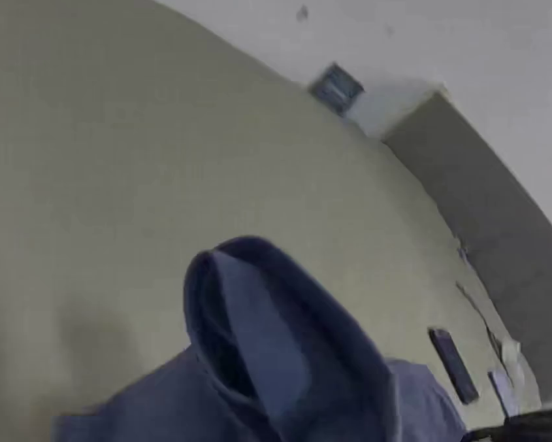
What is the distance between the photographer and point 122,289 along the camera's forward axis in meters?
0.278

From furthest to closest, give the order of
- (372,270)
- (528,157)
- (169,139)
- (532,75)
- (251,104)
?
(528,157), (532,75), (251,104), (372,270), (169,139)

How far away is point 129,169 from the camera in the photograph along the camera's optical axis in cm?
37.9

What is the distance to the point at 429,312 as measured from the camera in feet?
2.036

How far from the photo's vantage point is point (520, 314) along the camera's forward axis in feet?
2.668

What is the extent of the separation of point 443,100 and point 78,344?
54.01 inches

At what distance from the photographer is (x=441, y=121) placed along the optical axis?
1233 millimetres

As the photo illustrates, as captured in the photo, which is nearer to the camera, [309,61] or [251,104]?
[251,104]

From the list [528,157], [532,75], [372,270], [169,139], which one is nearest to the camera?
[169,139]

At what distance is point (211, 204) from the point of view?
16.78 inches

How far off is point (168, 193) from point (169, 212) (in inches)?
1.04

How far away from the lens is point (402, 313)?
1.810 ft

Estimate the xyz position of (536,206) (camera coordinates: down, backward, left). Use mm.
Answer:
(-85, -882, -719)

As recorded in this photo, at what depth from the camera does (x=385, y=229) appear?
2.419 ft

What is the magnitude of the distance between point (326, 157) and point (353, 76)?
630 millimetres

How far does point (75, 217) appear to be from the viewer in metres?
0.295

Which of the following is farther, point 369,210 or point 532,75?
point 532,75

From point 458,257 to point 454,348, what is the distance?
42.0 cm

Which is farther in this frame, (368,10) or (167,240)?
(368,10)

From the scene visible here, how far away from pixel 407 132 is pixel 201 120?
0.985 meters

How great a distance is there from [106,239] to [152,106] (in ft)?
0.835

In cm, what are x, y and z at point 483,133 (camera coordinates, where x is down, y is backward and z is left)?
(-48.0, -160.7, -95.1)

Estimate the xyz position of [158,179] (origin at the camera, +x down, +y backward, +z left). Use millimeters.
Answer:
(-49, -397, 126)
